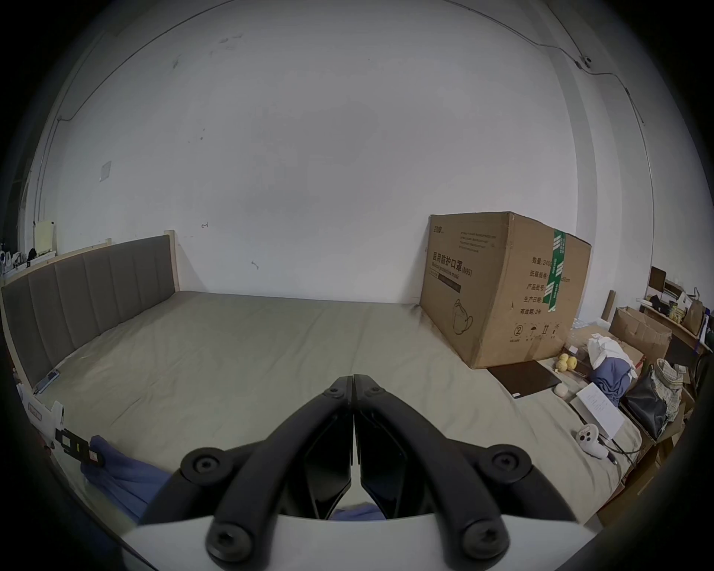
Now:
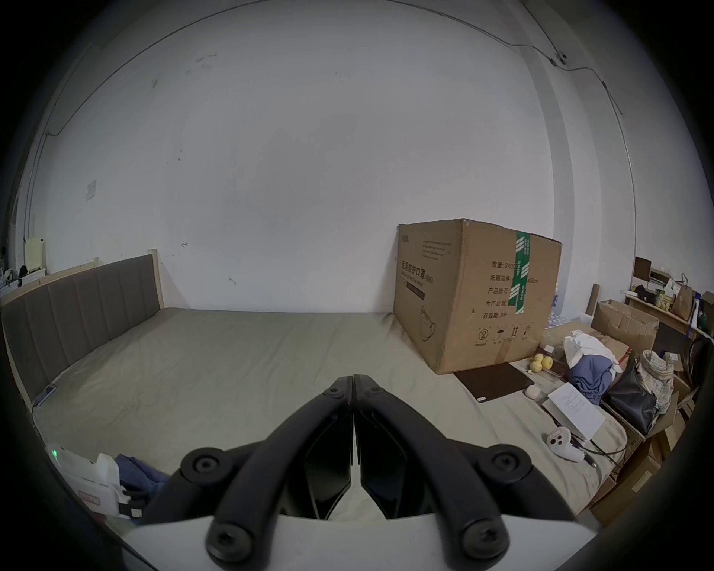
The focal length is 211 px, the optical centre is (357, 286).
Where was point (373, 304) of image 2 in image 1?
[400, 295]
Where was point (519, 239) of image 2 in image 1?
[557, 237]
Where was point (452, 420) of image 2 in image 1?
[490, 415]
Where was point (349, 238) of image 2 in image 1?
[380, 226]
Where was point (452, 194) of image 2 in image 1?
[483, 189]
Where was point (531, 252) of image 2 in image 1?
[566, 252]
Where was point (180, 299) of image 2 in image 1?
[197, 282]
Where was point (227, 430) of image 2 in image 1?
[255, 426]
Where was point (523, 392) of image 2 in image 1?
[552, 389]
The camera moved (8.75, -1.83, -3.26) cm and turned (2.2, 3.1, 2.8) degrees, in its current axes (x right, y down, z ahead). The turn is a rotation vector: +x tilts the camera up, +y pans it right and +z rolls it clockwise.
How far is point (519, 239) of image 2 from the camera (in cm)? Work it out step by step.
Match in image 1: (557, 237)
Lens distortion: too large to triangulate
Depth by eye ≈ 54.5 cm
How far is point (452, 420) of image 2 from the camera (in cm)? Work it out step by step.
Match in image 1: (490, 415)
Lens distortion: too large to triangulate
Depth by eye ≈ 43.0 cm
